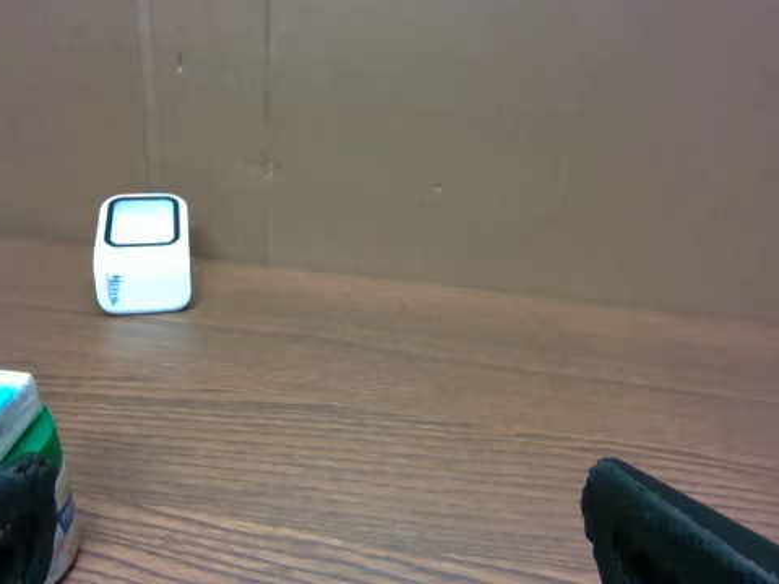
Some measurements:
* **left/right shift for the green lid at pixel (39, 440):** left 137 mm
* **remaining fingertip advance to the green lid at pixel (39, 440):** 119 mm
